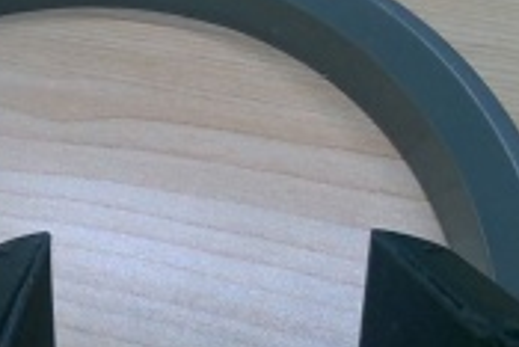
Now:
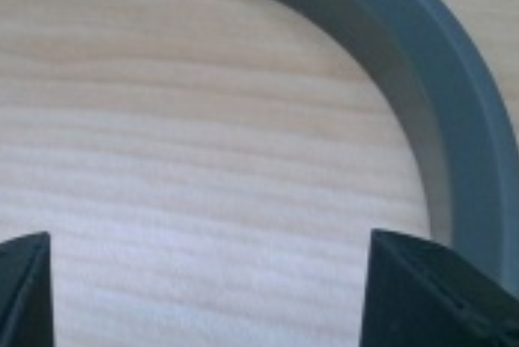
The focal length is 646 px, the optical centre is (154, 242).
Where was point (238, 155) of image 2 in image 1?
[255, 241]
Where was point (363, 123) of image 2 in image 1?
[393, 209]
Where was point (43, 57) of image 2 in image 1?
[43, 114]
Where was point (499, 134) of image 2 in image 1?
out of view
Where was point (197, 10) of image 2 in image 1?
[211, 66]
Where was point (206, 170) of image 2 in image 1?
[220, 257]
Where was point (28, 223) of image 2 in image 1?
hidden
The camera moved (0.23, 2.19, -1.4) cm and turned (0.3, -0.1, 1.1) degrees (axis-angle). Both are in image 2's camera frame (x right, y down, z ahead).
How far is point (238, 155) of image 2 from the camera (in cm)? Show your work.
Same point in image 1: (255, 241)
Lens distortion: small
Without the rotation = (255, 241) rotated by (-0.3, 0.1, -1.1) degrees = (256, 242)
Shift in y = 242 - 155 = 87 px
Pixels from centre = 242 - 242 = 0 px
Depth = (focal length * move down - pixels from centre * move ahead) / shift = (646 * 2.19 - 0 * (-1.4)) / 87 = (1414.74 - 0) / 87 = 1414.74 / 87 = 16.3 cm
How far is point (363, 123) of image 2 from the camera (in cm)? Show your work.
Same point in image 1: (393, 209)
Lens distortion: small
Without the rotation = (393, 209) rotated by (-0.3, 0.1, -1.1) degrees = (394, 208)
Shift in y = 208 - 123 = 85 px
Pixels from centre = 208 - 242 = -34 px
Depth = (focal length * move down - pixels from centre * move ahead) / shift = (646 * 2.19 - (-34) * (-1.4)) / 85 = (1414.74 - 47.6) / 85 = 1367.14 / 85 = 16.1 cm
